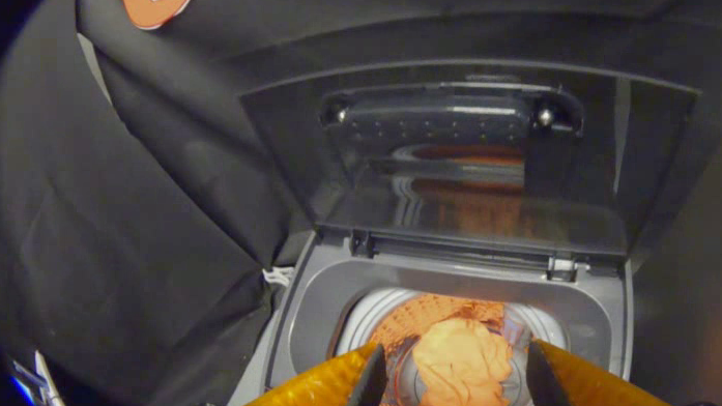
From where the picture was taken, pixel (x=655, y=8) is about 25.7 cm away.
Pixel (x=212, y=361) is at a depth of 105.7 cm.
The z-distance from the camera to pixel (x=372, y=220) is 34.0 cm.
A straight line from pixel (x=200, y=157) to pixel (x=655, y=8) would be 108.7 cm long.
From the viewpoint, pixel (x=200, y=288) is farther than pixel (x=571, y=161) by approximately 81.7 cm.
